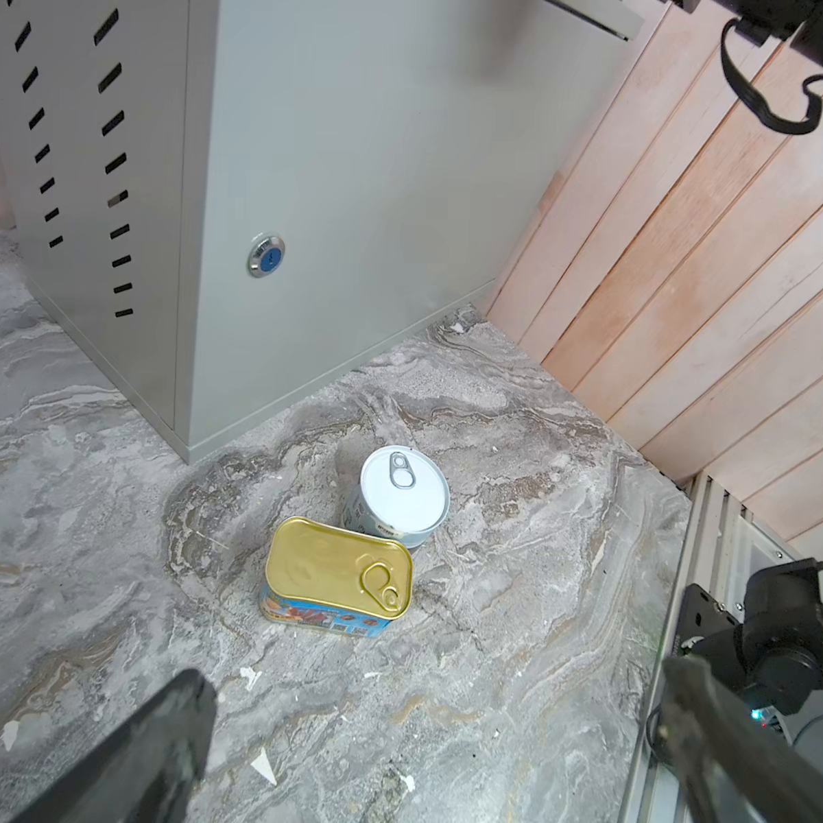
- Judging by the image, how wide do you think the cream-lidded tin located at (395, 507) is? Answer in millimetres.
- 75 millimetres
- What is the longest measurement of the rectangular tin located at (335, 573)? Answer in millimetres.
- 99 millimetres
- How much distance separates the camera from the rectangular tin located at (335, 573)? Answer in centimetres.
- 32 centimetres
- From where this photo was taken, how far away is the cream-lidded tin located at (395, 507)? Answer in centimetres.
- 35 centimetres
